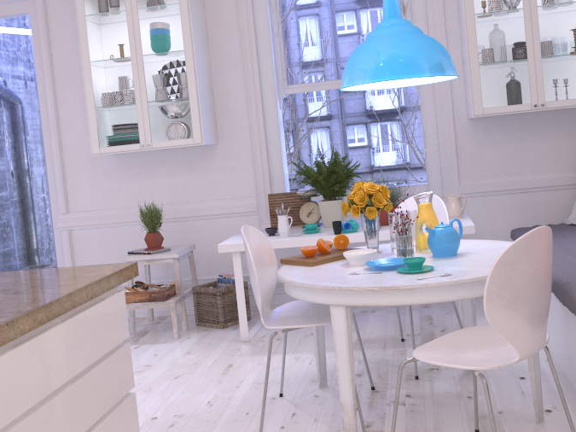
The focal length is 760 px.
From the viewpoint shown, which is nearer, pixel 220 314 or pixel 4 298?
pixel 4 298

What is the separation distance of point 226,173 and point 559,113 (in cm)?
237

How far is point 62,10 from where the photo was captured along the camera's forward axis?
18.5 ft

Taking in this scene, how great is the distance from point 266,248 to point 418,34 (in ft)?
3.94

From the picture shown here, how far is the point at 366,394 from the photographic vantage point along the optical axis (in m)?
3.53

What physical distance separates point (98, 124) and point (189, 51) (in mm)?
823

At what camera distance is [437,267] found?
3.03m

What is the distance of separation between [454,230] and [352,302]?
680mm

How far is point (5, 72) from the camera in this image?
6.52 meters

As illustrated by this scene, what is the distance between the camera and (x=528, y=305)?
2.33 meters

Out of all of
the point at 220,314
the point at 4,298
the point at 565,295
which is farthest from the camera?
the point at 220,314

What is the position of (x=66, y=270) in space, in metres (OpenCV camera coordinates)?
(-0.70, 0.17, 2.42)

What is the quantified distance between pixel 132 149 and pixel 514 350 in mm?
3398

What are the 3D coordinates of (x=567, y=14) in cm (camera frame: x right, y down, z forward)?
(175, -126, 470)

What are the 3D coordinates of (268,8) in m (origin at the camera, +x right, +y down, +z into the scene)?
(-0.14, -1.51, 5.44)

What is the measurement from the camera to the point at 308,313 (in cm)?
334

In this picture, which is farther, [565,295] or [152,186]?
[152,186]

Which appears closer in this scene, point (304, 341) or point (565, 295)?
point (565, 295)

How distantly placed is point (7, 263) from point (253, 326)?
263 cm

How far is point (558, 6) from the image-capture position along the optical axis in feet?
15.4

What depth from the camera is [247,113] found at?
17.9 feet

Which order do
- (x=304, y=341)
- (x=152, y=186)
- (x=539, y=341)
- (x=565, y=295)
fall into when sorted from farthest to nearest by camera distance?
(x=152, y=186)
(x=304, y=341)
(x=565, y=295)
(x=539, y=341)

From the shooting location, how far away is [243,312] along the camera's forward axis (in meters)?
4.63
